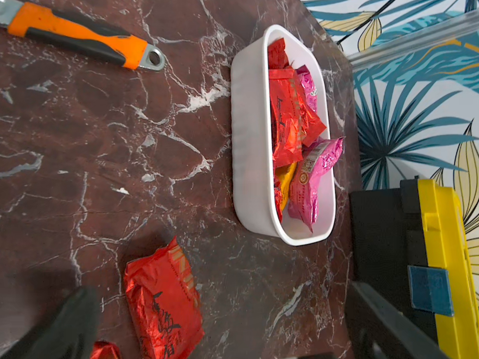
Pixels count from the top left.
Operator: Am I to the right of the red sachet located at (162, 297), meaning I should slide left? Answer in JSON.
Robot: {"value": true}
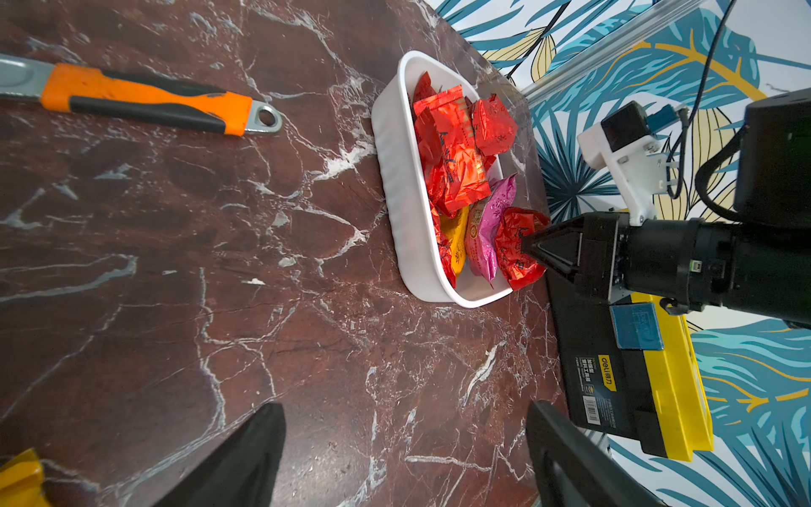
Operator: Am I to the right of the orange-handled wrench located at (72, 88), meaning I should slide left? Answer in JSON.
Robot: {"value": true}
